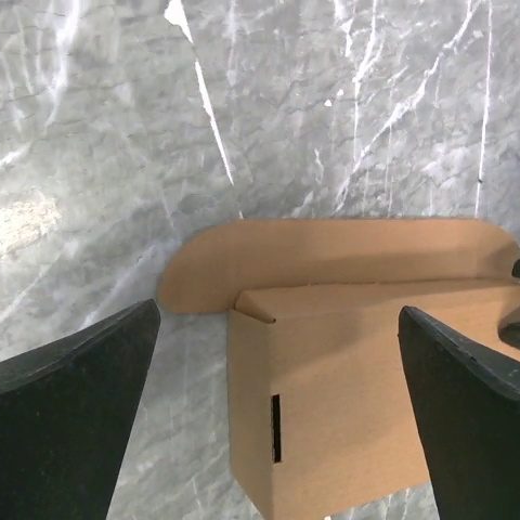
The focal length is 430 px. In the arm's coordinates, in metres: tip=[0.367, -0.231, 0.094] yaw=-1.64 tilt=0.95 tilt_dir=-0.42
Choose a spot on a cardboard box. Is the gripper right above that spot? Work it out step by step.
Cardboard box: at (324, 441)
Going straight down, the gripper lands at: (215, 293)
Offset right in the image ≈ 0.035 m
Offset up in the image ≈ -0.063 m
Image right, in the arm's axes = (cos(yaw), sin(yaw)) = (cos(-1.64), sin(-1.64)) = (-0.069, -0.998)
Image up, in the arm's axes = (-sin(yaw), cos(yaw)) = (0.998, -0.069)
Move = offset right · image right + offset up · image up = 0.035 · (-0.069, -0.998) + (-0.063) · (0.998, -0.069) = (-0.065, -0.031) m
Target = tip + move = (0.367, -0.231) + (-0.065, -0.031) = (0.302, -0.262) m
Length of the move = √((-0.065)² + (-0.031)²) = 0.072 m
Lined up (within 0.02 m)? 0.072 ≥ 0.02, so no
